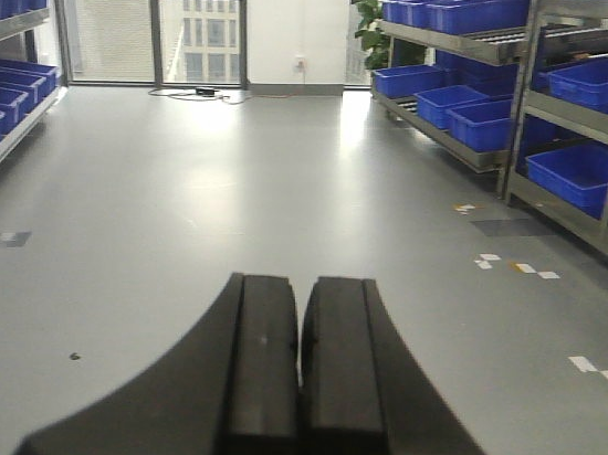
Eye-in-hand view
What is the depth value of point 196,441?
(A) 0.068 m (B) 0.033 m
(A) 0.068 m
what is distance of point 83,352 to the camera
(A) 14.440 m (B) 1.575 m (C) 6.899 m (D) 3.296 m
(B) 1.575 m
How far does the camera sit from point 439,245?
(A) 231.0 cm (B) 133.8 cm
(A) 231.0 cm
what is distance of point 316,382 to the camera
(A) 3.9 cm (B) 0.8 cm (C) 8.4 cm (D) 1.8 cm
(C) 8.4 cm
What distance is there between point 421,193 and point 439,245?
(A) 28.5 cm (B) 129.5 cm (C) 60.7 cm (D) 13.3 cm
(C) 60.7 cm
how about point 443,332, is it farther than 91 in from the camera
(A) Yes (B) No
(B) No
